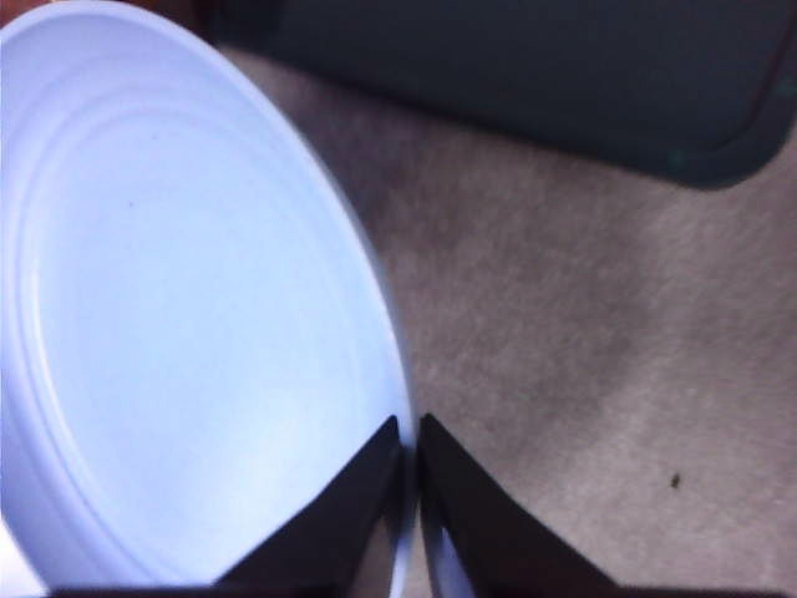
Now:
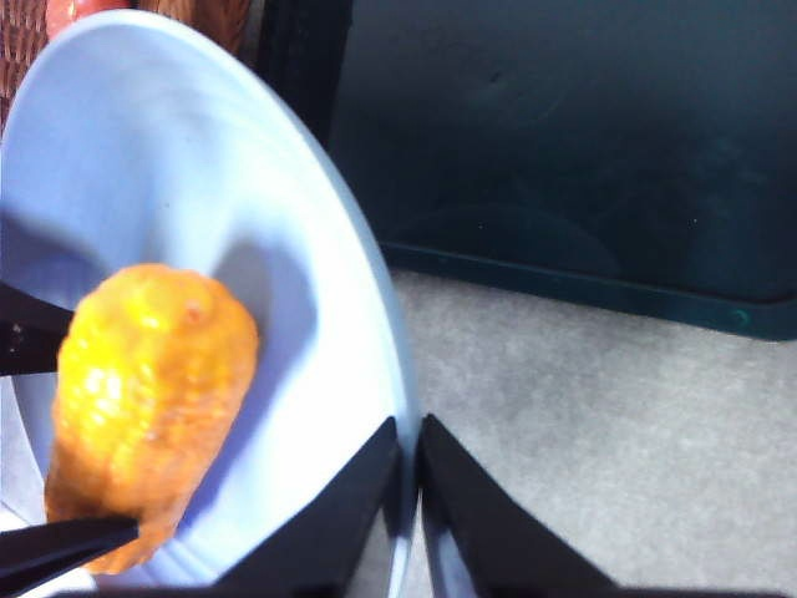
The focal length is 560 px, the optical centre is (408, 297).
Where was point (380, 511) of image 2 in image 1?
on the gripper
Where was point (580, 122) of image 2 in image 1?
out of view
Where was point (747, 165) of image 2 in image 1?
[699, 40]
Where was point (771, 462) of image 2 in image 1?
[669, 292]
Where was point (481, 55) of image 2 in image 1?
out of view
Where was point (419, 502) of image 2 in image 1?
on the gripper
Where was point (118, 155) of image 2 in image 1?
out of view
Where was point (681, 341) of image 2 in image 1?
[615, 187]
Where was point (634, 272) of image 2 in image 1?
[588, 120]
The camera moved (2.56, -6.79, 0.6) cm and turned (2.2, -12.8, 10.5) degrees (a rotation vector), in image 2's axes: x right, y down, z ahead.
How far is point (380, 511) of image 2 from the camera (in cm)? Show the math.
Same point in image 1: it moves with the camera, so can't triangulate
Depth ≈ 8.5 cm
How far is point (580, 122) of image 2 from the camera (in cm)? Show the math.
Same point in image 1: out of view, so can't triangulate
Depth ≈ 20.9 cm
